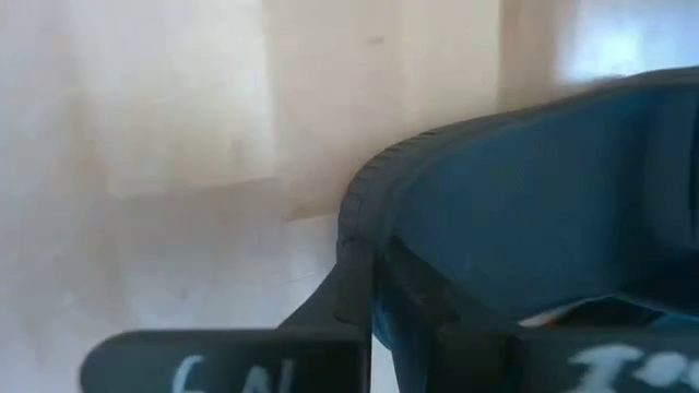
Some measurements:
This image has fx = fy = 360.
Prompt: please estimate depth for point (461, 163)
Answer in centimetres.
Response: 14.4 cm

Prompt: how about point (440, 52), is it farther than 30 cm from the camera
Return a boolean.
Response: false

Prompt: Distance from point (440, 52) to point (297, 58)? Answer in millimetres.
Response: 54 mm

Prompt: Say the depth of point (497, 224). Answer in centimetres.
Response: 15.9 cm

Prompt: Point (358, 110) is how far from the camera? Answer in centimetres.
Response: 11.9 cm

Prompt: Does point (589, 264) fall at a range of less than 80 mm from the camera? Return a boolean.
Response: false

